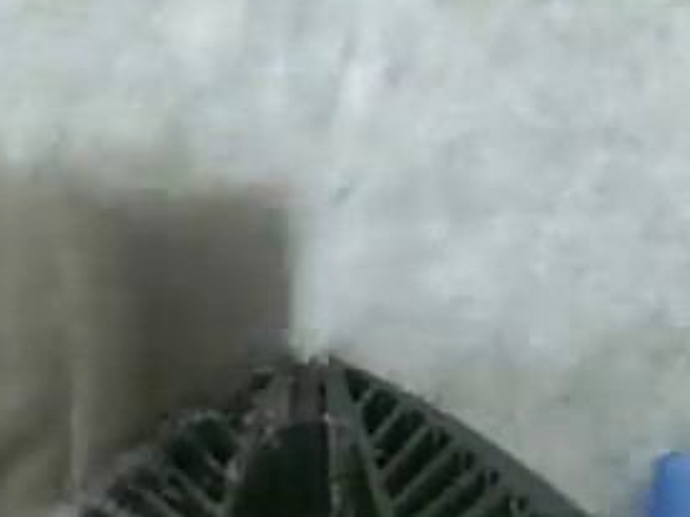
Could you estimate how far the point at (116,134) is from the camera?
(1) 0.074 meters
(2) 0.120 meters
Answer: 2
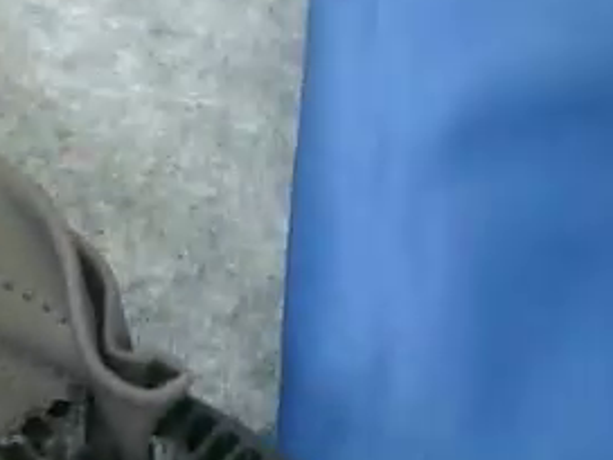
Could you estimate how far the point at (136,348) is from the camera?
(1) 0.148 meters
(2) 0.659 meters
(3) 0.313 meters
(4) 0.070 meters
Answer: 1
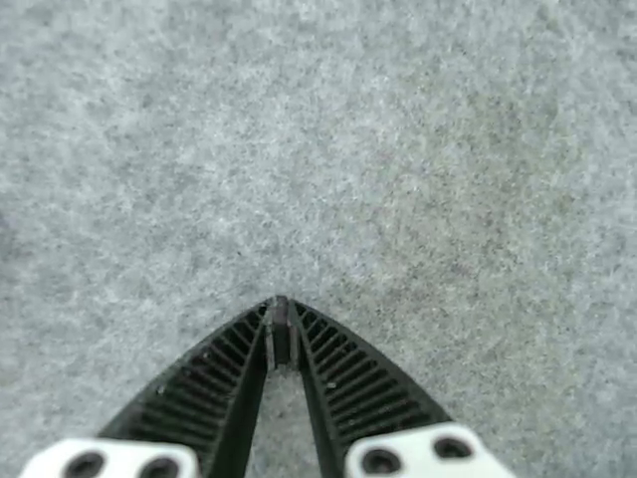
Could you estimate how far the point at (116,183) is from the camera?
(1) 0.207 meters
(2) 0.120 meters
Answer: 2
